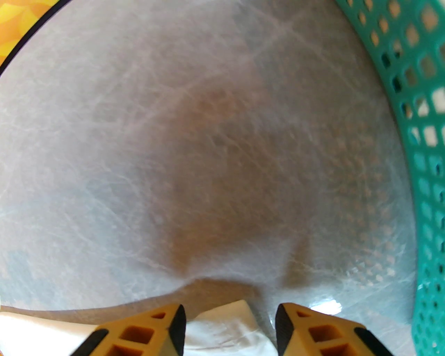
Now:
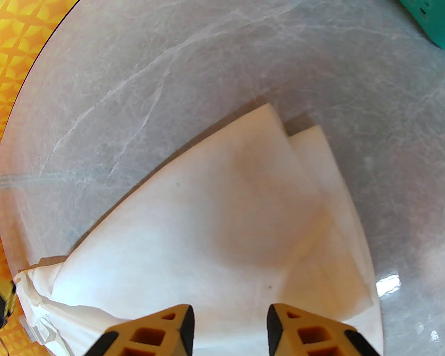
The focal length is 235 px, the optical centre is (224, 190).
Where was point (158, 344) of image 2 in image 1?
on the gripper
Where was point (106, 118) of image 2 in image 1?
hidden
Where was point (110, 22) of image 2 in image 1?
[47, 212]
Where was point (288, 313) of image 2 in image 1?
on the gripper
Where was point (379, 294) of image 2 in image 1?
out of view
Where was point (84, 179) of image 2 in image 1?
out of view
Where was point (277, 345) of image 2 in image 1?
on the gripper
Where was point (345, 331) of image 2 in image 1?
on the gripper
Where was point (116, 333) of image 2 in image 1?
on the gripper
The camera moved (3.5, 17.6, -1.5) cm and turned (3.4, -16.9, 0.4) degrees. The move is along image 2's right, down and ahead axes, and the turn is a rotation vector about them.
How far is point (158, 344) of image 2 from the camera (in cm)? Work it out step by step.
In image 1: it moves with the camera, so can't triangulate
Depth by eye ≈ 6.9 cm
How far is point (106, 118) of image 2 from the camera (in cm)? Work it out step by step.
In image 1: hidden, so can't triangulate
Depth by eye ≈ 14.7 cm
